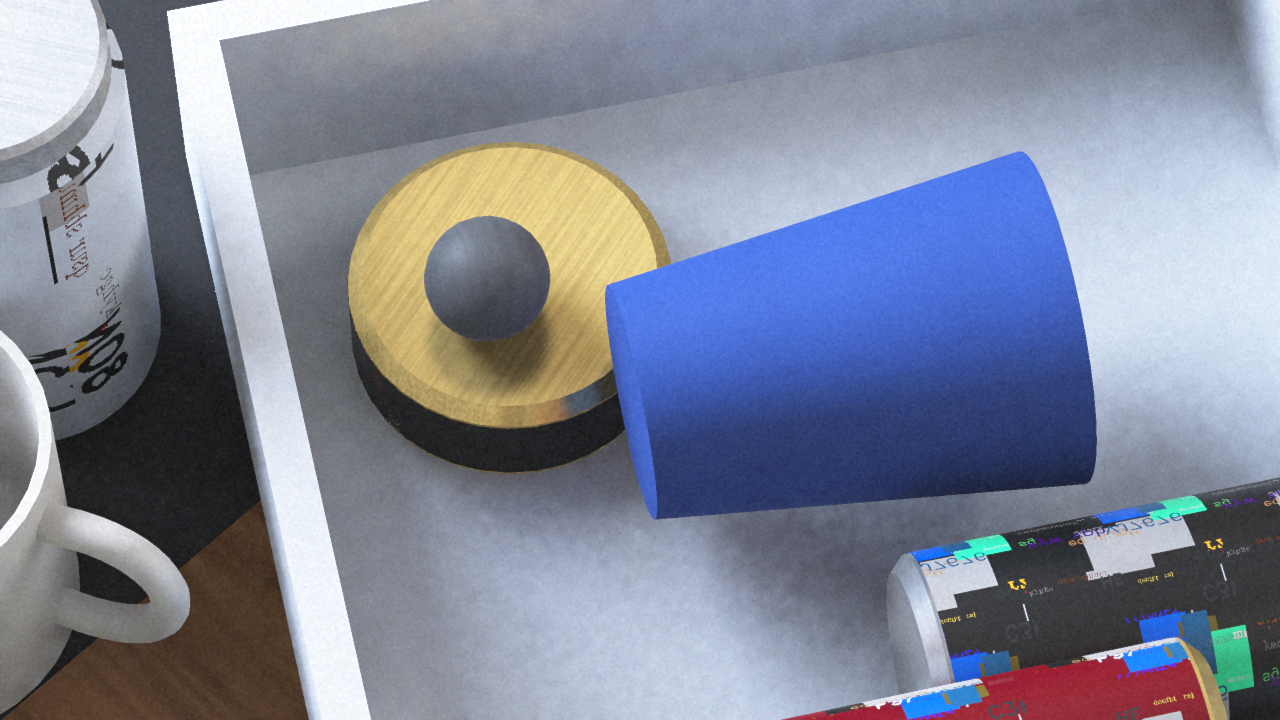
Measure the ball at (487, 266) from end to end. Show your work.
True span ≈ 3.2 cm
Edges: (487, 216), (487, 341)
Span in the image = 341 − 216 = 125 px
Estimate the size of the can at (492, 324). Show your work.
True span ≈ 8.8 cm
Edges: (455, 464), (541, 144)
Span in the image = √((541 − 455)² + (464 − 144)²) = 331 px
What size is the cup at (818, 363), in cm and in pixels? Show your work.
True span ≈ 12.2 cm
Edges: (620, 403), (1080, 311)
Span in the image = √((1080 − 620)² + (403 − 311)²) = 469 px
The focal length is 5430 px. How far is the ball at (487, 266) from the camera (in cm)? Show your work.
Depth = focal length × true span / span in the image = 5430 × 3.2 / 125 = 139.0 cm
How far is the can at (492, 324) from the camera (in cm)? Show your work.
Depth = focal length × true span / span in the image = 5430 × 8.8 / 331 = 144.4 cm
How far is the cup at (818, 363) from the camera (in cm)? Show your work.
Depth = focal length × true span / span in the image = 5430 × 12.2 / 469 = 141.2 cm
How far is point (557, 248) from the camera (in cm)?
142.1
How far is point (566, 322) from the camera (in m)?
1.411
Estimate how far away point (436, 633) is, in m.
1.407
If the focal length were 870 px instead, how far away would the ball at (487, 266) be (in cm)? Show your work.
Depth = focal length × true span / span in the image = 870 × 3.2 / 125 = 22.3 cm
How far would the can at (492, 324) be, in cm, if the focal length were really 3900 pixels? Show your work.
Depth = focal length × true span / span in the image = 3900 × 8.8 / 331 = 103.7 cm
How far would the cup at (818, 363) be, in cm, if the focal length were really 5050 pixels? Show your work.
Depth = focal length × true span / span in the image = 5050 × 12.2 / 469 = 131.4 cm
